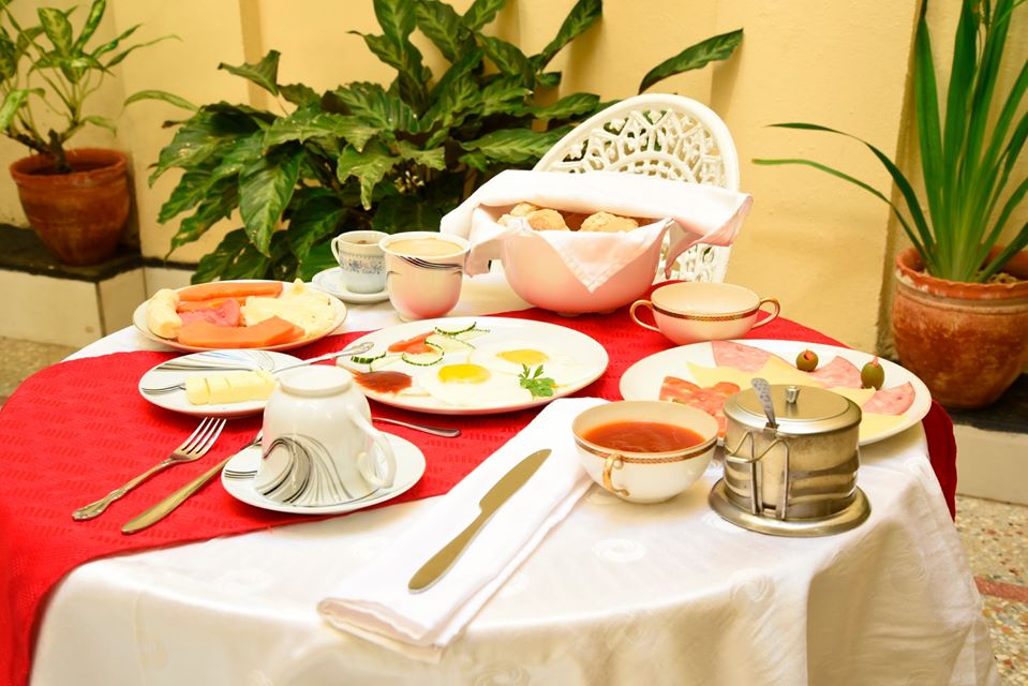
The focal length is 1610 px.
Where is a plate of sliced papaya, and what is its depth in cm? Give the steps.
Position in the image: (239, 315)
Edges: (132, 319), (344, 313)
Size in the image = √((344 - 132)² + (319 - 313)²) = 212 px
Physical size ≈ 19.7 cm
Depth = focal length × physical size / size in the image = 1610 × 19.7 / 212 = 149.6 cm
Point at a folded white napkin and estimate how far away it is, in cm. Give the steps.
Position in the image: (593, 197)
Edges: (443, 221), (747, 212)
Size in the image = √((747 - 443)² + (221 - 212)²) = 304 px
Physical size ≈ 29.8 cm
Depth = focal length × physical size / size in the image = 1610 × 29.8 / 304 = 157.8 cm
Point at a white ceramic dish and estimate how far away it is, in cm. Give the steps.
Position in the image: (703, 355)
Edges: (628, 368), (930, 393)
Size in the image = √((930 - 628)² + (393 - 368)²) = 303 px
Physical size ≈ 26.0 cm
Depth = focal length × physical size / size in the image = 1610 × 26.0 / 303 = 138.2 cm
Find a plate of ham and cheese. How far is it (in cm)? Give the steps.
Position in the image: (778, 366)
Edges: (632, 366), (930, 396)
Size in the image = √((930 - 632)² + (396 - 366)²) = 300 px
Physical size ≈ 25.4 cm
Depth = focal length × physical size / size in the image = 1610 × 25.4 / 300 = 136.3 cm
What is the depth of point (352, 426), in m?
1.166
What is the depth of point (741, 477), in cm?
115.8
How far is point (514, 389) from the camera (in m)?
1.344
